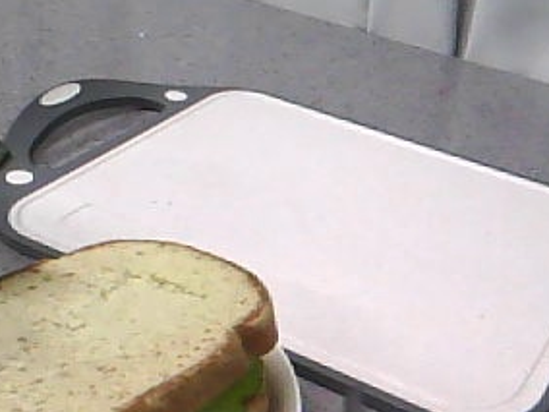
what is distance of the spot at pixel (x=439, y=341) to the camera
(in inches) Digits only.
18.1
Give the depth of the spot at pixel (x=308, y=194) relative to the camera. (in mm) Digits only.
576
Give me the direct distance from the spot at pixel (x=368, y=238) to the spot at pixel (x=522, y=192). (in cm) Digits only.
12.3
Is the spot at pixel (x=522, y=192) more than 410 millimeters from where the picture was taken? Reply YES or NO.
YES
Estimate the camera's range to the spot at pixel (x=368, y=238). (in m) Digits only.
0.537
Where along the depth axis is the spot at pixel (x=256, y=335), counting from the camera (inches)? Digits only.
14.1
